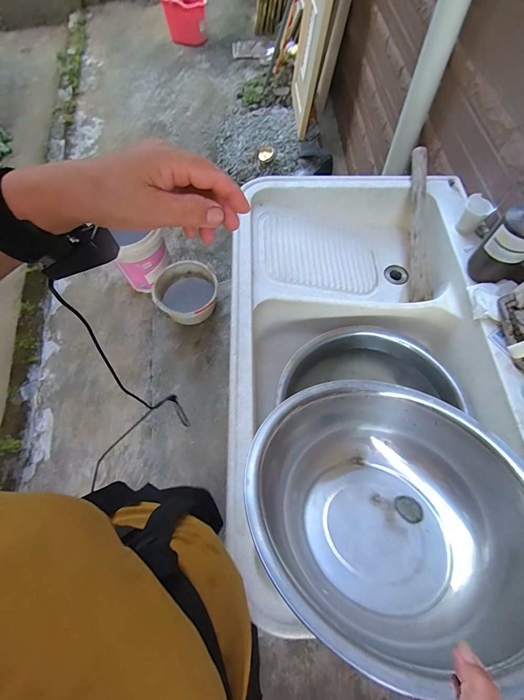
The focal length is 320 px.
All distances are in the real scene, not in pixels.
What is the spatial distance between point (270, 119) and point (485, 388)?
242.7 cm

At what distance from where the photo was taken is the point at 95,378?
154.4cm

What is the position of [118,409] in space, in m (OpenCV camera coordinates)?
(-0.665, 0.275, 1.488)

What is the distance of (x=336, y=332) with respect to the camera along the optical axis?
2.487ft

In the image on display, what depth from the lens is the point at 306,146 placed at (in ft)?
7.131

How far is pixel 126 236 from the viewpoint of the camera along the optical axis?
1.384m

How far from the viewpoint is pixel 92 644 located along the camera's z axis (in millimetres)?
190

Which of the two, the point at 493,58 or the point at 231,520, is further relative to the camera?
the point at 493,58

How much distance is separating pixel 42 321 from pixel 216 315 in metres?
0.937

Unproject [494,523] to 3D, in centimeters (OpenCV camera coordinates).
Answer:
(27.7, 20.7, 38.4)

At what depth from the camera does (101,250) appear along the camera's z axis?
294mm

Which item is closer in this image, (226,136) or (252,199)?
(252,199)

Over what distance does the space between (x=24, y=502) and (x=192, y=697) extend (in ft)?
0.559

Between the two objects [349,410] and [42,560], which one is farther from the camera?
[349,410]

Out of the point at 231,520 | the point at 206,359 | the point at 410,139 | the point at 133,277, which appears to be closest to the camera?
the point at 231,520

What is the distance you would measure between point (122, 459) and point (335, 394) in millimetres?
1210

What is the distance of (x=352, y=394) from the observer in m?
0.501

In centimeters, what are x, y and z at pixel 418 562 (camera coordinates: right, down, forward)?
(19.7, 26.7, 40.5)

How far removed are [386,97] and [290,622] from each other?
1.799 m

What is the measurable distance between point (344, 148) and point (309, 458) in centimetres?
223.2

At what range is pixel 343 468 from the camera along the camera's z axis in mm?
508

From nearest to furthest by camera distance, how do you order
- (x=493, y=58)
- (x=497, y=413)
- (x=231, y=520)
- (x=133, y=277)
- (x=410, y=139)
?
(x=231, y=520), (x=497, y=413), (x=493, y=58), (x=410, y=139), (x=133, y=277)

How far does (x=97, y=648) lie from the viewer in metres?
0.190
